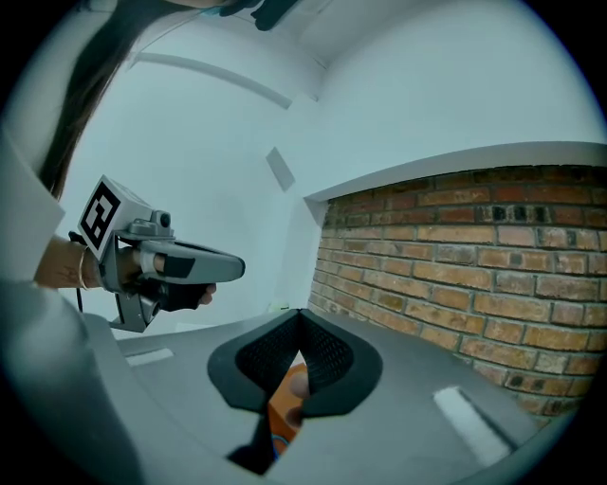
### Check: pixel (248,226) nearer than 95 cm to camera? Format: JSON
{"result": true}

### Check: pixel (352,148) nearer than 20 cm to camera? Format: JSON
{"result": false}

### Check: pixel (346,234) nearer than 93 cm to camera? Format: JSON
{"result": true}

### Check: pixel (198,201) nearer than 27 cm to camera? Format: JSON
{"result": false}

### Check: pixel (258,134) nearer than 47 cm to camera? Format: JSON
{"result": false}

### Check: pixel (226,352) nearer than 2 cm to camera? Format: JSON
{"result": false}

